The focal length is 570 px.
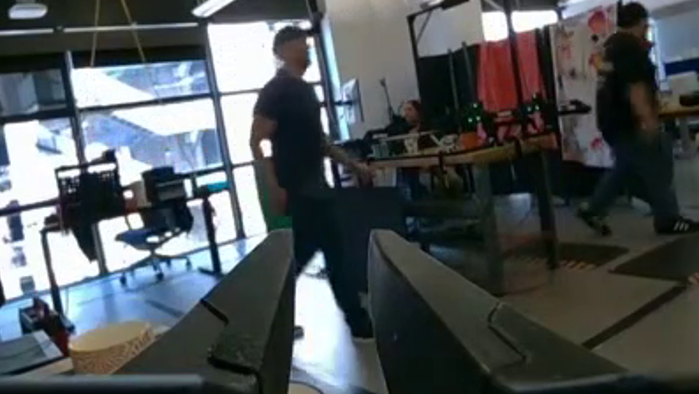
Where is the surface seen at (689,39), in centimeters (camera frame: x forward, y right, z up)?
(411.7, 230.7, 108.2)

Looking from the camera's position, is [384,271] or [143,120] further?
[143,120]

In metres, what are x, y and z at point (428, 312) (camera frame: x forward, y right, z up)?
(0.078, 0.010, -0.015)

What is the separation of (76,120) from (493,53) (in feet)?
8.546

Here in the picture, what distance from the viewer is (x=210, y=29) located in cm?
413.2

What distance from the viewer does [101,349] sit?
58.3 cm

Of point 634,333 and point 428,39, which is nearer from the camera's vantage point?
point 634,333

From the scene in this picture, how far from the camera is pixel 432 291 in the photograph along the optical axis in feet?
0.267

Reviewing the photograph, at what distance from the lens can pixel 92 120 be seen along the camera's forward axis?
3.683m

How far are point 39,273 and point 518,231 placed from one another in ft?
8.308

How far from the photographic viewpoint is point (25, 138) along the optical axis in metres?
3.323

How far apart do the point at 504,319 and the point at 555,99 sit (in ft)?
10.254

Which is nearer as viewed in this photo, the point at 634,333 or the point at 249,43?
the point at 634,333

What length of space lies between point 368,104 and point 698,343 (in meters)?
2.875

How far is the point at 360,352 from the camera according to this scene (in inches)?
87.00

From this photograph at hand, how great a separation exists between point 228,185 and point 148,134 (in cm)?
67.3

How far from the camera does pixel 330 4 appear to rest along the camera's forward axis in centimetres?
426.1

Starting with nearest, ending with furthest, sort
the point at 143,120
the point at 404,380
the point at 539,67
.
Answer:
the point at 404,380 → the point at 539,67 → the point at 143,120

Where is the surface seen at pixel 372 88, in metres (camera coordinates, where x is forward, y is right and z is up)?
(4.358, 0.161, 0.819)

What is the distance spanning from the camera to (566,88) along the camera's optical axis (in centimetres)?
311.2

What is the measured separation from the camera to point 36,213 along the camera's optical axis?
285.6cm

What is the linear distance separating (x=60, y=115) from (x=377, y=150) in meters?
2.000

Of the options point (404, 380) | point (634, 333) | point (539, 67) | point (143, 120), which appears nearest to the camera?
point (404, 380)
